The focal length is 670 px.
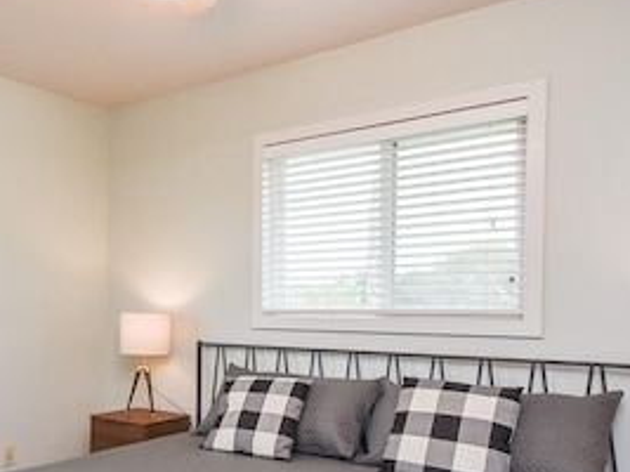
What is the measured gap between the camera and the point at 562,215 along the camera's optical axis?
2996 mm

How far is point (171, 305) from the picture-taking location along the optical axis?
3901mm

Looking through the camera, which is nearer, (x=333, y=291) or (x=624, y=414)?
(x=624, y=414)

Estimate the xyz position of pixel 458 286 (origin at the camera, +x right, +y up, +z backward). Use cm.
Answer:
(60, -24, -318)

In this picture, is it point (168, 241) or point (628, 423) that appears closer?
point (628, 423)

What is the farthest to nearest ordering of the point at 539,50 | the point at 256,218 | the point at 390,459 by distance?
the point at 256,218, the point at 539,50, the point at 390,459

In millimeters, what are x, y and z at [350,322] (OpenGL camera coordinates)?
(150, -427, -3354)

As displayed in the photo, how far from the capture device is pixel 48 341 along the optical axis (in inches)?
145

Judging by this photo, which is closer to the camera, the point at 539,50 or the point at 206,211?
the point at 539,50

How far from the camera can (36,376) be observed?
358 cm

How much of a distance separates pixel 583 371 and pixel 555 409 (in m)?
0.31

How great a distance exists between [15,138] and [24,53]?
1.83 ft

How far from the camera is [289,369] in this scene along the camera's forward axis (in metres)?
3.46

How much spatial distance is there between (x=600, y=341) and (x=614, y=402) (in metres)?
0.29

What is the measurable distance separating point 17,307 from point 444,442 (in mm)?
2354

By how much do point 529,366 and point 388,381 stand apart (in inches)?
22.0

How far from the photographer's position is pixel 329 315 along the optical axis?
3428 mm

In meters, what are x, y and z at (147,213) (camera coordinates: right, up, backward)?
(-1.03, 0.14, -4.04)

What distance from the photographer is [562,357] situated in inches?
115

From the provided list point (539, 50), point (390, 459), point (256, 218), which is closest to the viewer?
point (390, 459)

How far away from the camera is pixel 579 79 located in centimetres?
302

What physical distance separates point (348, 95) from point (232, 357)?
147 centimetres

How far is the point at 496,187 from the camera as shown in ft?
10.4
